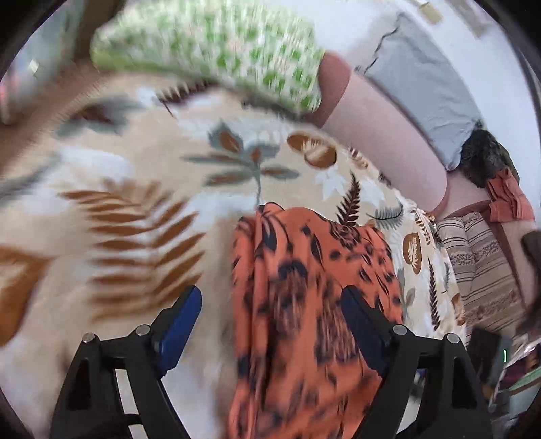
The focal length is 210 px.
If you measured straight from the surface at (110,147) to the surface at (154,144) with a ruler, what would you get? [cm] About 6.0 cm.
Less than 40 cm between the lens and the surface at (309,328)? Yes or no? Yes.
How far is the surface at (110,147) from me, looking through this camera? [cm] About 18.3 cm.
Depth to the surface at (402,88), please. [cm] About 47.6 cm.
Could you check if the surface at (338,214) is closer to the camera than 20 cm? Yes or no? No.
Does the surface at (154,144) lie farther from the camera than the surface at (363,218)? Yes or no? No.
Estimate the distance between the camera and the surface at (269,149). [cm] About 32.8 cm.
